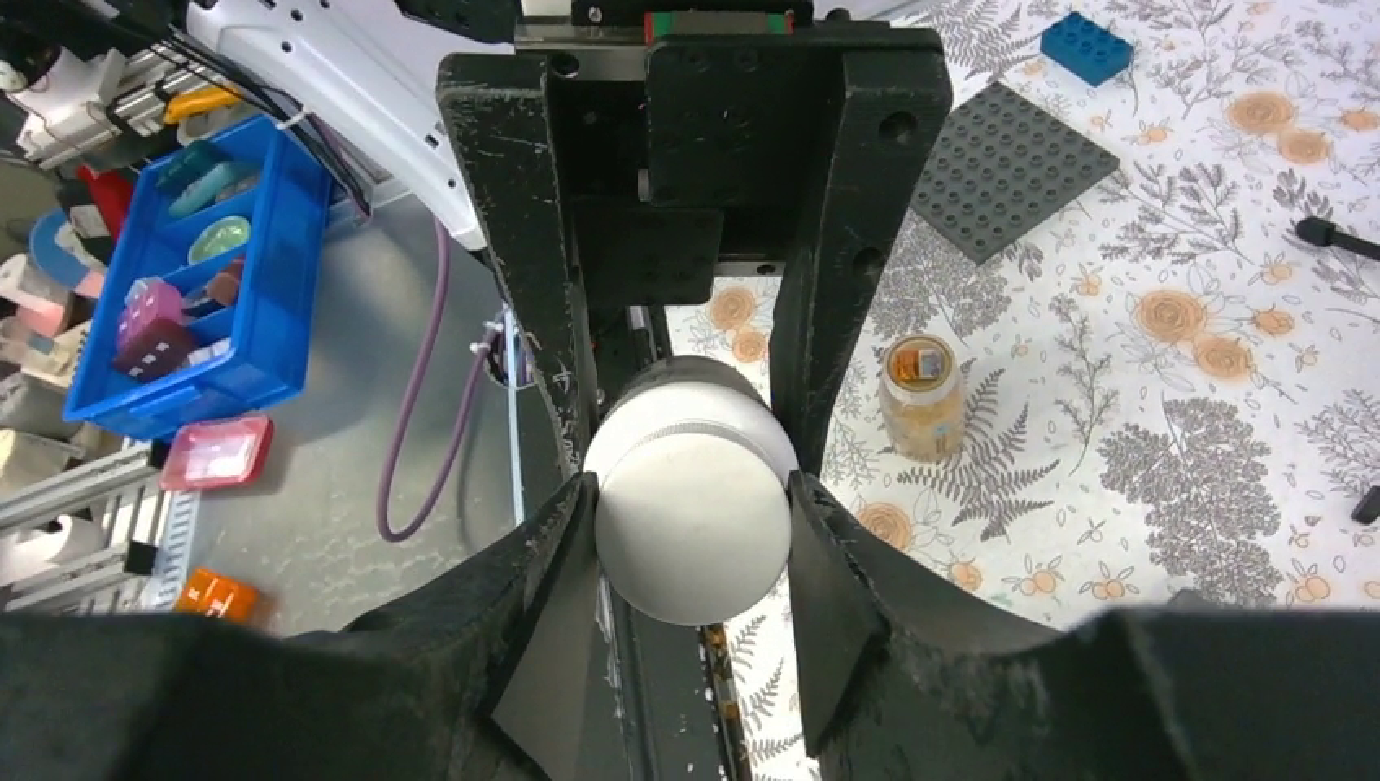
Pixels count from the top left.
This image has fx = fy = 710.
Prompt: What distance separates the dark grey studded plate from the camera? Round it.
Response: Approximately 54 cm.

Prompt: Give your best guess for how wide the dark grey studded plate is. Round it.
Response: Looks like 13 cm.

